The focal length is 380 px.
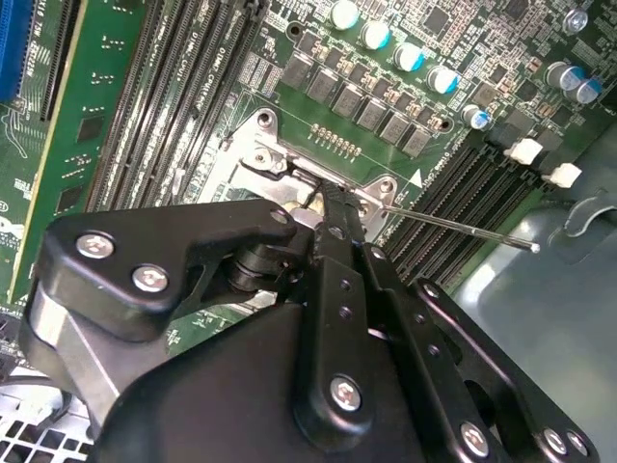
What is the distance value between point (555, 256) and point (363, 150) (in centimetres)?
8.8

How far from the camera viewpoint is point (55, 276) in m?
0.064

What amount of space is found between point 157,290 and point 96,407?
0.021m

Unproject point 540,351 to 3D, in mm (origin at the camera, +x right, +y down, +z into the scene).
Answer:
(87, 45, 140)

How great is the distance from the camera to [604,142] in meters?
0.149

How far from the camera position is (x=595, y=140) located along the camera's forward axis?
6.01 inches

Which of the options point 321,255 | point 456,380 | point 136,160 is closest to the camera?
point 456,380

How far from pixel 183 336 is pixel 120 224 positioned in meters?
0.140

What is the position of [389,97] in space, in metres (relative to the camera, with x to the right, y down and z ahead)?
(0.031, -0.049, 0.141)

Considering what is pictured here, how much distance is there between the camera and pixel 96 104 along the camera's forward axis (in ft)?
0.408

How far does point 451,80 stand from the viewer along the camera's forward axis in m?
0.131

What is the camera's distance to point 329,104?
140 mm

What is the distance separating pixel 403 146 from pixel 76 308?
0.118 meters

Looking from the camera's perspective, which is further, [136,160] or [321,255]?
[136,160]

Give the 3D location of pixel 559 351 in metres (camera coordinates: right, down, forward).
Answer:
(0.090, 0.043, 0.134)

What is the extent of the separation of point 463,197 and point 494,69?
5.0 centimetres

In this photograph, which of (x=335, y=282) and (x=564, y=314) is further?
(x=564, y=314)

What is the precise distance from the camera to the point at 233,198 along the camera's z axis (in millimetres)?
158

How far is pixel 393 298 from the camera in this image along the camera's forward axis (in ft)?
0.324

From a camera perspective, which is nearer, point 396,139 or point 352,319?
point 352,319

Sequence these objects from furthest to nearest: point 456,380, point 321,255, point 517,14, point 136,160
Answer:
point 136,160 → point 517,14 → point 321,255 → point 456,380

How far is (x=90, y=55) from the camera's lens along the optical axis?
10.9 cm

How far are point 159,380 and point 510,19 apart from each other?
15.0 centimetres
